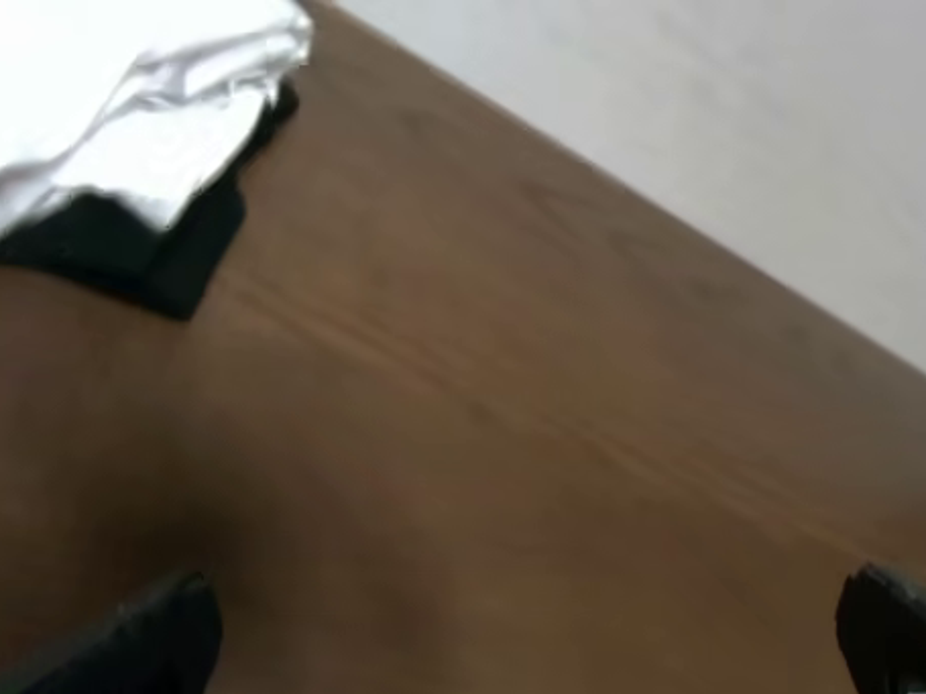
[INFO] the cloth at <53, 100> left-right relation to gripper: Left.
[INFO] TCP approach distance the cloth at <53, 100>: 18.7 centimetres.
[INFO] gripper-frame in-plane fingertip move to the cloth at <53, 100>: Left by 17.5 centimetres, then up by 5.5 centimetres.
